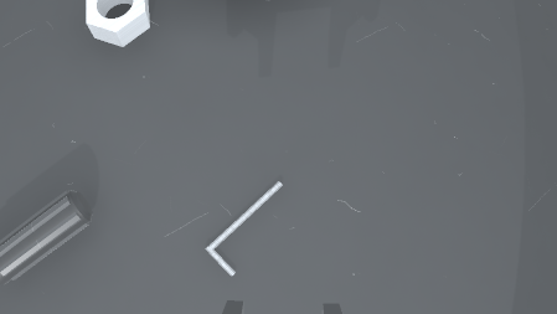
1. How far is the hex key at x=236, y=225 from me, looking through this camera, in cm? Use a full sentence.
Looking through the camera, the hex key at x=236, y=225 is about 22.8cm away.
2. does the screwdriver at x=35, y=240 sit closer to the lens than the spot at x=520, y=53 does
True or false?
True
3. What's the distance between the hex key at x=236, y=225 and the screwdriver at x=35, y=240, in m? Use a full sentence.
The straight-line distance between the hex key at x=236, y=225 and the screwdriver at x=35, y=240 is 0.114m.
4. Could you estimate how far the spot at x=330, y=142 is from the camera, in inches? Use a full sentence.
The distance between the lens and the spot at x=330, y=142 is 9.8in.
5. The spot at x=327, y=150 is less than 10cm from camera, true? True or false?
False
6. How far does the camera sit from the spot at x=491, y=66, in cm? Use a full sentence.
The spot at x=491, y=66 has a depth from the camera of 27.8cm.
